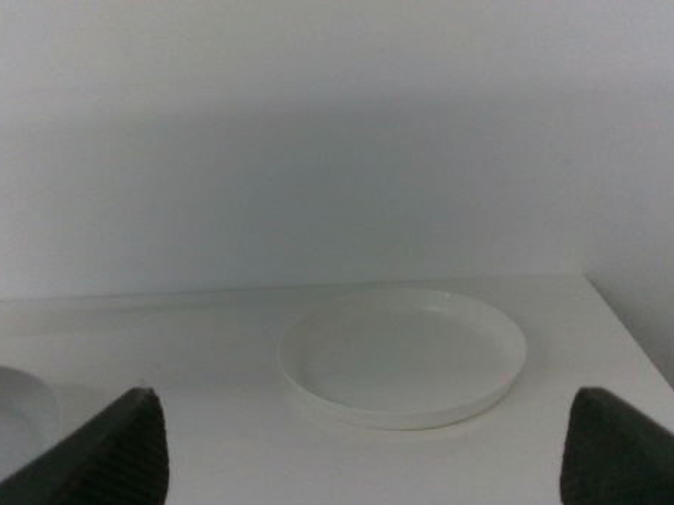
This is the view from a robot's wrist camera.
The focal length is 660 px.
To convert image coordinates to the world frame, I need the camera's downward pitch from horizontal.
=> roughly 21°
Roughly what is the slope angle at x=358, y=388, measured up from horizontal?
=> roughly 1°
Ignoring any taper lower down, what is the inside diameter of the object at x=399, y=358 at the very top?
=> roughly 6.9 in
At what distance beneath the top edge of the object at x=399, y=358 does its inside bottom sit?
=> roughly 0.6 in
